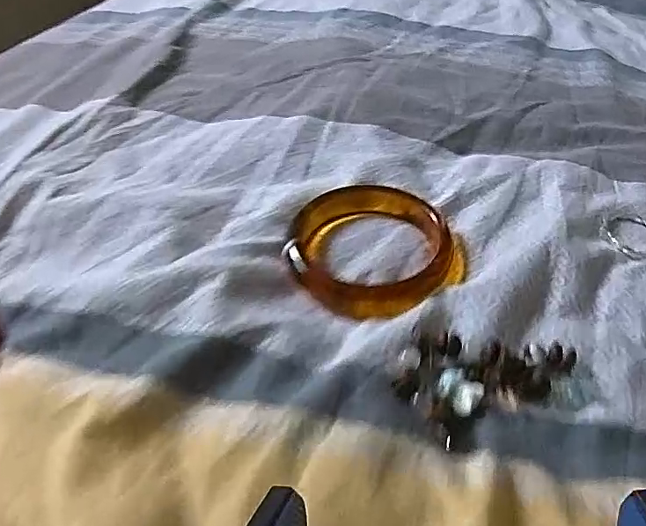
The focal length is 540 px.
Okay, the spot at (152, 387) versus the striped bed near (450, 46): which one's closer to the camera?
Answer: The spot at (152, 387)
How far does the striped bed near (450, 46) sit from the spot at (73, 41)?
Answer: 40.9 centimetres
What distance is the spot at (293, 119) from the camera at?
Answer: 33.9 centimetres
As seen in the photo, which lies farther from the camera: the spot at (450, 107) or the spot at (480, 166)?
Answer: The spot at (450, 107)
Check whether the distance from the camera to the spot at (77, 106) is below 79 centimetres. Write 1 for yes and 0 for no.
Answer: 1
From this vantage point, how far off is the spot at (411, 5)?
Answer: 56.7 centimetres
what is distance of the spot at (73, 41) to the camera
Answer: 53.5 centimetres
